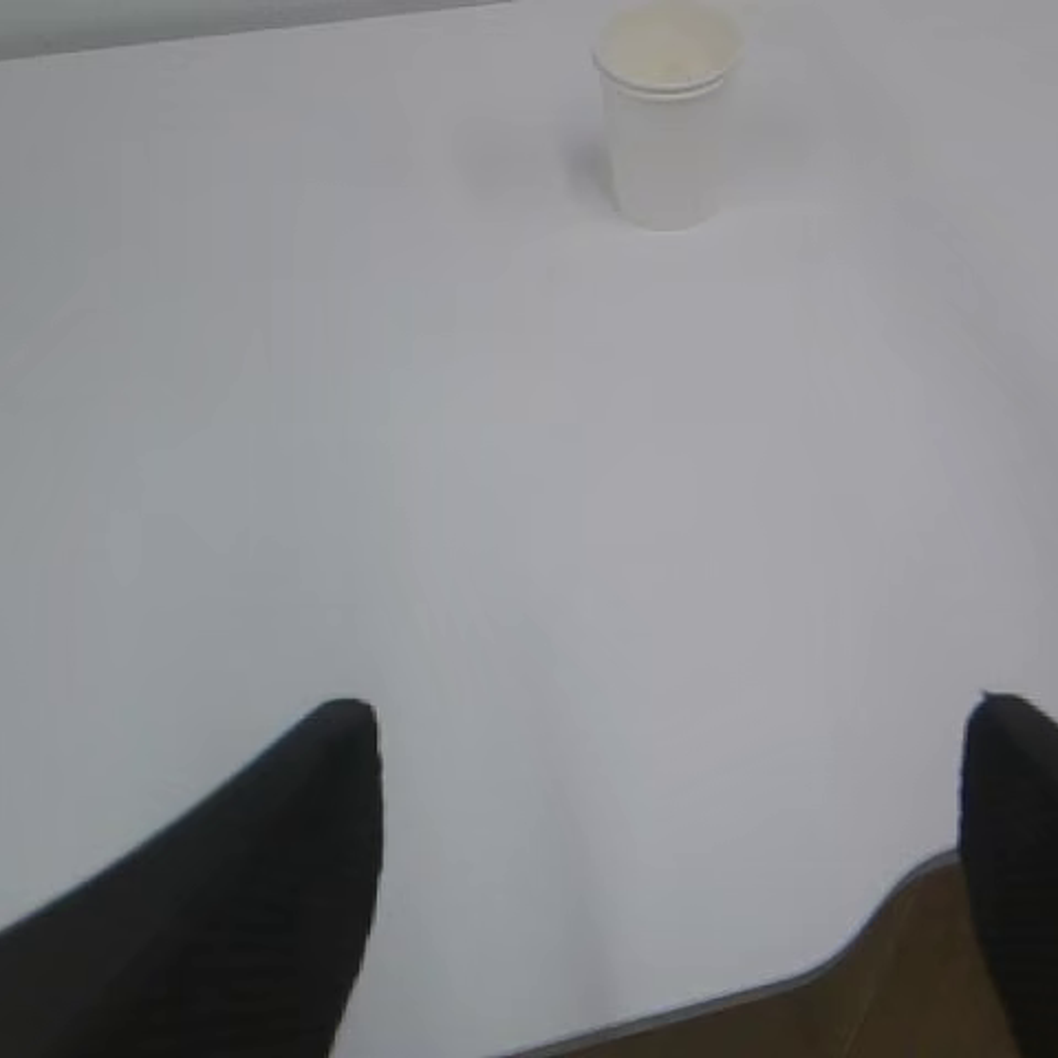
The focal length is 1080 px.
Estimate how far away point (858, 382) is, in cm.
48.3
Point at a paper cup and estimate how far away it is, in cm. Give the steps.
Pixel: (664, 56)
Edges: (605, 104), (720, 122)
Span in pixels = √((720 − 605)² + (122 − 104)²) = 116 px
Actual span ≈ 5.4 cm
Depth = focal length × actual span / span in pixels = 1080 × 5.4 / 116 = 50.3 cm
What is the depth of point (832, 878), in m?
0.348
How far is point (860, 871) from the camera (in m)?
0.349
